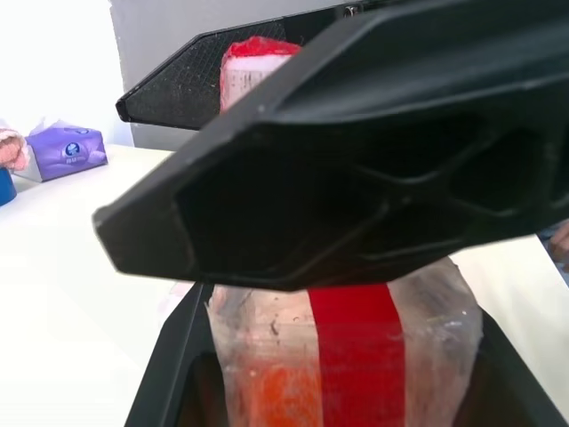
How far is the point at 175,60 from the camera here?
0.101 meters

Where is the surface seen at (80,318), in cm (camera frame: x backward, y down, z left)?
(-27.0, 8.1, 15.9)

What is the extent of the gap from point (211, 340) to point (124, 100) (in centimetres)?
8.4

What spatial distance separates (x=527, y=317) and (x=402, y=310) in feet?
0.886

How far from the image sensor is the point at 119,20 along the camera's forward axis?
743 millimetres

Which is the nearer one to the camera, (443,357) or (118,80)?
(443,357)

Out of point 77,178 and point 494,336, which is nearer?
point 494,336

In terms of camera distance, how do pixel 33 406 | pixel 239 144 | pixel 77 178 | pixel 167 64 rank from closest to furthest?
pixel 239 144
pixel 167 64
pixel 33 406
pixel 77 178

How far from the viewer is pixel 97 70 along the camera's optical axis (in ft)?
2.431

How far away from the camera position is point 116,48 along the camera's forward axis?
773 millimetres

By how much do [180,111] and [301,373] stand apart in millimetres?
84

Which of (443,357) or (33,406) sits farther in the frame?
(33,406)

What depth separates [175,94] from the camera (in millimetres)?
106

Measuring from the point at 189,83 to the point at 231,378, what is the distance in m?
0.082

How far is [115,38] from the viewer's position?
0.765 m

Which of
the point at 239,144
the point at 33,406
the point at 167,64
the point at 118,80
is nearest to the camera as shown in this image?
the point at 239,144

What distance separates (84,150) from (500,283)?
2.080ft

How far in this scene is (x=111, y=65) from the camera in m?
0.771

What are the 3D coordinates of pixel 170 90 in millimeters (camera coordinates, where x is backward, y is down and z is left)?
(-105, -37, 34)

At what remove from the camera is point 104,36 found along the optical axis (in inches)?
29.44

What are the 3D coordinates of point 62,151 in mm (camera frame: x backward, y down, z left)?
(-571, -104, 364)

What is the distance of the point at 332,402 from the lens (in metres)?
0.059

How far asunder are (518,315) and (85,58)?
84.0 centimetres
